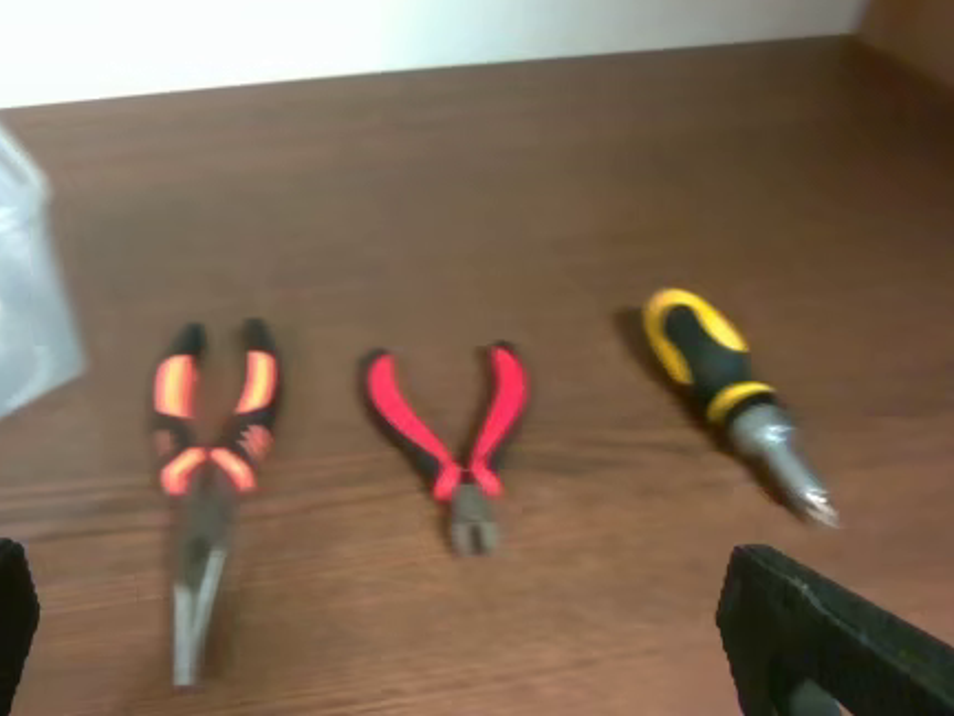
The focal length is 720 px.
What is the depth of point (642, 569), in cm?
25.5
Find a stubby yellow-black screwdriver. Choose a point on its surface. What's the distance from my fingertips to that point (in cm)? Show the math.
Where the fingertips would meet: at (373, 580), depth: about 9.5 cm
Stubby yellow-black screwdriver: at (697, 342), depth: about 30.7 cm
Ahead = object depth - fingertip depth = 30.7 - 9.5 = 21.2 cm
Right of the fingertips: about 13.9 cm
Down from the fingertips: about -2.4 cm
Distance = sqrt(ahead^2 + right^2 + down^2) = sqrt(21.2^2 + 13.9^2 + (-2.4)^2) = 25.5 cm
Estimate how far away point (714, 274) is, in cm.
38.5
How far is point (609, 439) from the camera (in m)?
0.301
